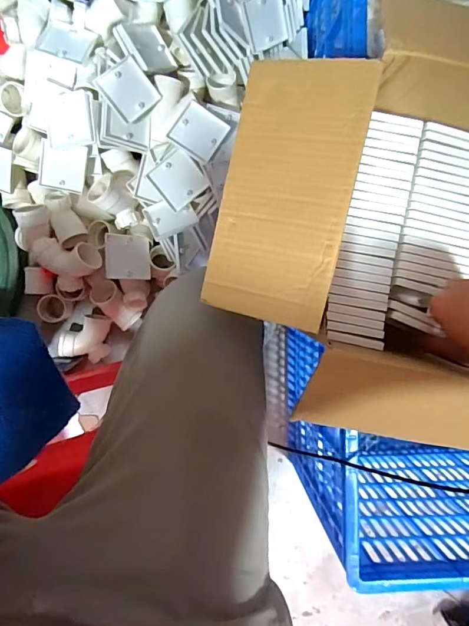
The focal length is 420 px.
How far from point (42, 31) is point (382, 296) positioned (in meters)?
0.724

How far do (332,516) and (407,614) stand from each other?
0.590m

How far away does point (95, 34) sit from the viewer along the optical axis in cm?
73.3

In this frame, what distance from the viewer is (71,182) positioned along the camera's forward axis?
2.531 ft

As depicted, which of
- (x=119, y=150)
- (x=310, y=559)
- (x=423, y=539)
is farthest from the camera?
(x=310, y=559)

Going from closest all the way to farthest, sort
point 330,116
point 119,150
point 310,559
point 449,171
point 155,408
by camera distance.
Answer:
point 330,116 < point 155,408 < point 449,171 < point 119,150 < point 310,559

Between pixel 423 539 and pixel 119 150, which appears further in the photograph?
pixel 119 150

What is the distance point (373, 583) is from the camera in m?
0.562

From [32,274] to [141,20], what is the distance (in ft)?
1.735

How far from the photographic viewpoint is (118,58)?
0.704 meters

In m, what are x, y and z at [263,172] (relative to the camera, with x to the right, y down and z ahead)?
(0.025, -0.122, 0.364)

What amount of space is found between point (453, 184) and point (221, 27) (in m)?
0.505

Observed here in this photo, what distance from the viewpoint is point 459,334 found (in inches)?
14.88

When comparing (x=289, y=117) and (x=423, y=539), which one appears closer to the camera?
(x=289, y=117)

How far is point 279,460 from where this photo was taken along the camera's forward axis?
3.162ft

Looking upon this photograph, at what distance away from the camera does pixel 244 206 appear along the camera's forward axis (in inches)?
14.66

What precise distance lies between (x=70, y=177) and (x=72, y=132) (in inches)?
3.04

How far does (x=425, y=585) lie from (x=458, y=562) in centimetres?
7.4

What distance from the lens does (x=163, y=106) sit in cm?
74.0

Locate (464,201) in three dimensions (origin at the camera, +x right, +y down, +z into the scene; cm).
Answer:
(24.5, -11.9, 44.8)

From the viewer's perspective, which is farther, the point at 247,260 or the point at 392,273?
the point at 392,273

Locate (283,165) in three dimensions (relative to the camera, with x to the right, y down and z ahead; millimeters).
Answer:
(42, -125, 357)

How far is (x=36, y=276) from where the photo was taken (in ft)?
2.871
